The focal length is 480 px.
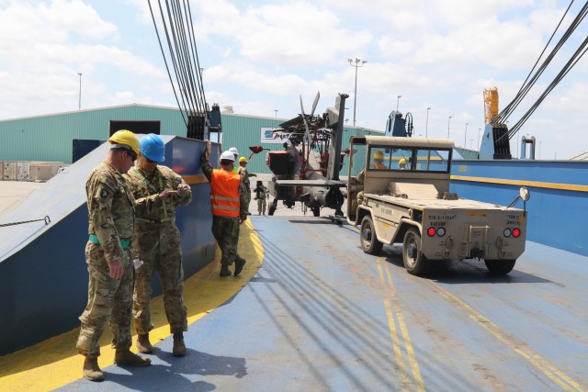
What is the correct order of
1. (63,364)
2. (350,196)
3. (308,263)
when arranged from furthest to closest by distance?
(350,196), (308,263), (63,364)

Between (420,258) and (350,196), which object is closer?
(420,258)

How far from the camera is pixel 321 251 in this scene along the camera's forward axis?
32.7 ft

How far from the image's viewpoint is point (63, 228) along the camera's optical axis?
451cm

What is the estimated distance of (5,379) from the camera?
3727mm

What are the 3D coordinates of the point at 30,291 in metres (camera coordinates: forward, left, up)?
(4.25, 2.32, -0.84)

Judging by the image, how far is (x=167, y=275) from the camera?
4.31 metres

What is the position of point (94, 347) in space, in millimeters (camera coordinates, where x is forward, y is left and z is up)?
(3699, 1536, -1165)

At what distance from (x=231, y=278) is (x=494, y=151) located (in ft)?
47.5

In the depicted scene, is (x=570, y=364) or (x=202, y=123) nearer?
(x=570, y=364)

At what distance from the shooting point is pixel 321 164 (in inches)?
640

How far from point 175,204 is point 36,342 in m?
1.78

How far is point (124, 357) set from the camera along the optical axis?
4.00 meters

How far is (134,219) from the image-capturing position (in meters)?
3.87

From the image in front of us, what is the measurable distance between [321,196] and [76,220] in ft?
35.1

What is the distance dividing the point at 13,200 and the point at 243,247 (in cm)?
1811

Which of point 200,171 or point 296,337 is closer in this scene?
point 296,337

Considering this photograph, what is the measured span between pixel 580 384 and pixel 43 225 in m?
4.96

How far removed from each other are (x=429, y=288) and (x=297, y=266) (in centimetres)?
231

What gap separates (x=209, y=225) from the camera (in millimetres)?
8016

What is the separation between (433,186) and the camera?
9.92 meters

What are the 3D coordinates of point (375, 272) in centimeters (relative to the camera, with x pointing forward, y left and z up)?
(820, -138, -130)

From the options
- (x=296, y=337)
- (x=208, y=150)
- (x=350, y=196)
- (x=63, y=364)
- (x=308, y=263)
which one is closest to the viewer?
(x=63, y=364)
